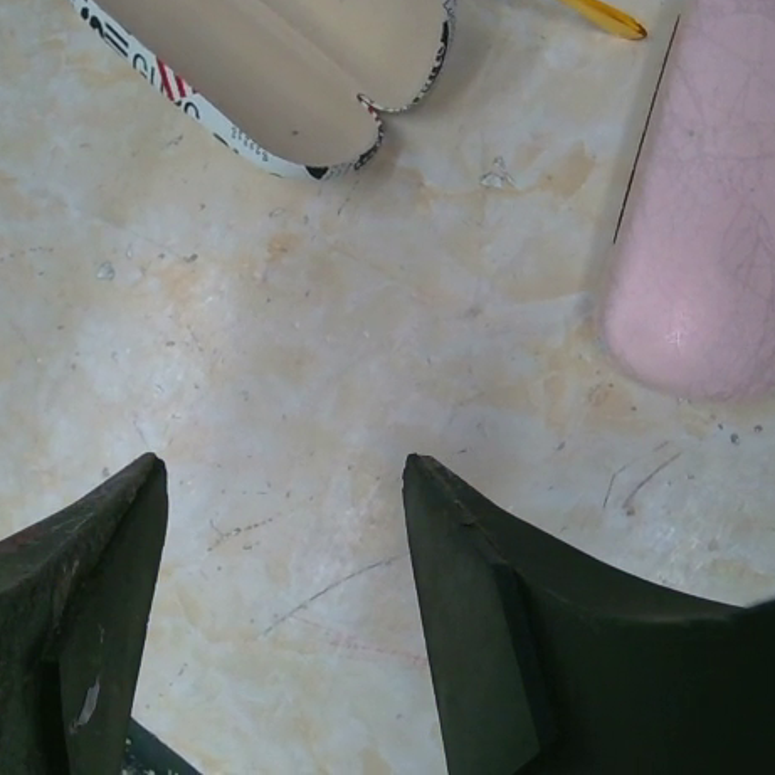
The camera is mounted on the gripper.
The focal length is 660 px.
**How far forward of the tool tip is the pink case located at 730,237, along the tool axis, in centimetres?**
Something like 7.0 cm.

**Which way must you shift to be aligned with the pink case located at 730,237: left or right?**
Right!

